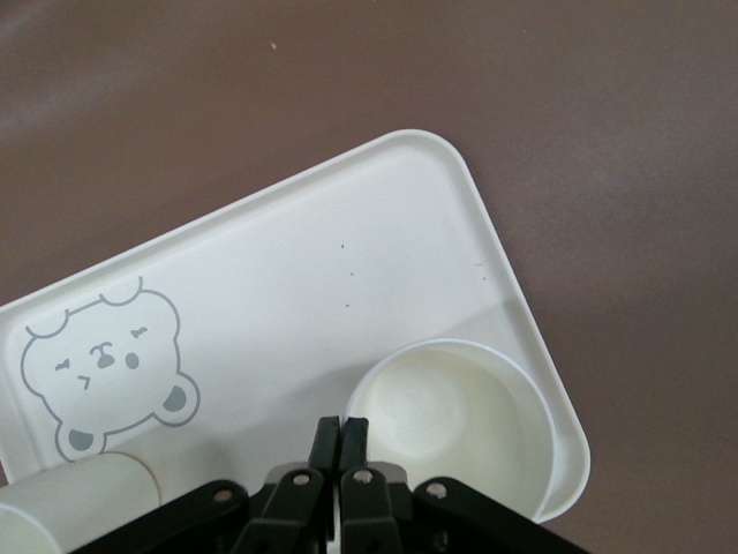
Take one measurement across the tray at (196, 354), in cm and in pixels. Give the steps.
Real span ≈ 30.5 cm
Opposite edges: (12, 302), (536, 326)
Apparent span = √((536 - 12)² + (326 - 302)²) = 525 px
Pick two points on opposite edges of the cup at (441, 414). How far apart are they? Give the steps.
Real span ≈ 8.8 cm
Opposite edges: (354, 391), (552, 444)
Apparent span = √((552 - 354)² + (444 - 391)²) = 205 px
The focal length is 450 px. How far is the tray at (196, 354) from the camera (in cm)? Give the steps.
Depth = focal length · real span / apparent span = 450 · 30.5 / 525 = 26.1 cm
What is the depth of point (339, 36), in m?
0.263
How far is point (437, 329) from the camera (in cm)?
25.0
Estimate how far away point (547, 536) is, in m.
0.092
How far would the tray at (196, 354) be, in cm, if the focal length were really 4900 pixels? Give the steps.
Depth = focal length · real span / apparent span = 4900 · 30.5 / 525 = 284.7 cm
